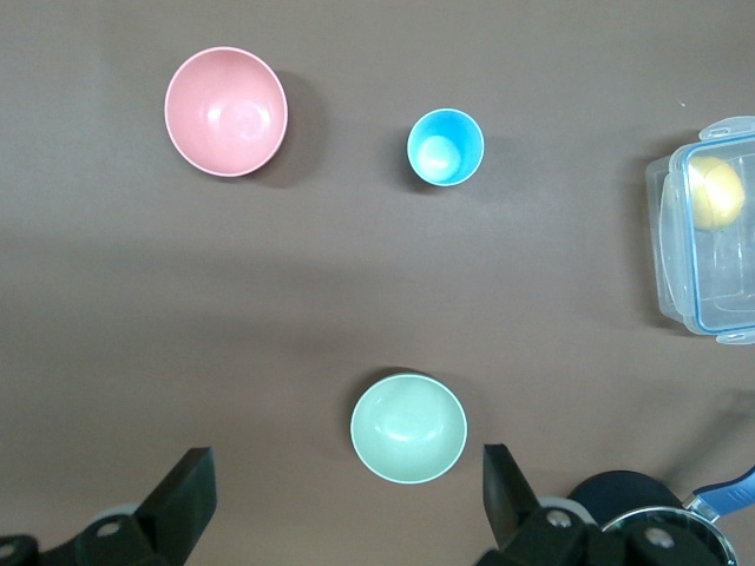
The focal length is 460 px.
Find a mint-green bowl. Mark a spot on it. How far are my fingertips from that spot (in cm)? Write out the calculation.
Where the fingertips would meet: at (350, 451), depth ≈ 16.4 cm
Mint-green bowl: at (407, 419), depth ≈ 57.8 cm
Ahead = object depth − fingertip depth = 57.8 − 16.4 = 41.4 cm
Right of the fingertips ≈ 4.5 cm
Down from the fingertips ≈ 11.1 cm
Total distance = √(ahead² + right² + down²) = √(41.4² + 4.5² + 11.1²) = 43.1 cm
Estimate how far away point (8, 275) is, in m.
0.58
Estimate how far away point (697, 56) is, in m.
0.51
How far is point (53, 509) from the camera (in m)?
0.62
